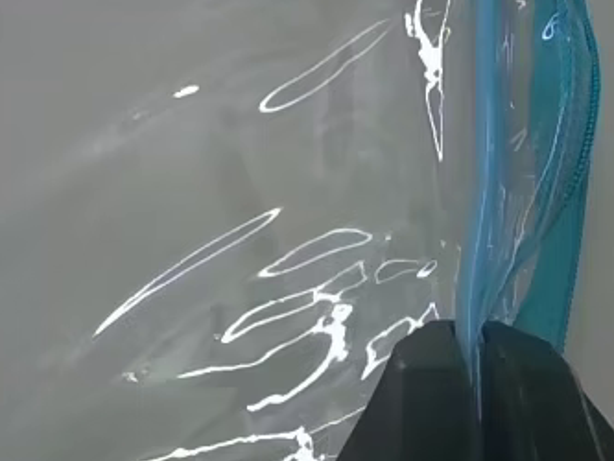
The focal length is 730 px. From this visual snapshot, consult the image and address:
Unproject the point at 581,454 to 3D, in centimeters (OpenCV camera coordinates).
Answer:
(2.5, 2.0, 6.2)

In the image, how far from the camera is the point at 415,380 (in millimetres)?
73

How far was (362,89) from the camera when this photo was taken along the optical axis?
0.463ft

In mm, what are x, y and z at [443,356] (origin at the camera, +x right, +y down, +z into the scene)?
(15, 14, 78)

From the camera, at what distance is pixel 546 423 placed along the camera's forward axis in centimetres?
6.5

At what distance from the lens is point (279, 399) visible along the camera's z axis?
0.124 metres

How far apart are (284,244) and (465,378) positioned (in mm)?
71

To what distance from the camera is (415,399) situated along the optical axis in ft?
0.232

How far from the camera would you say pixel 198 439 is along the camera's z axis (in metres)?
0.128

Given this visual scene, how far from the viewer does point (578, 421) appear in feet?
0.214

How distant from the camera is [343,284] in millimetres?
132

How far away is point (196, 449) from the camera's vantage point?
0.417ft

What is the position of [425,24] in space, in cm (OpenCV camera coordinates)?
(2.3, -4.0, 14.5)
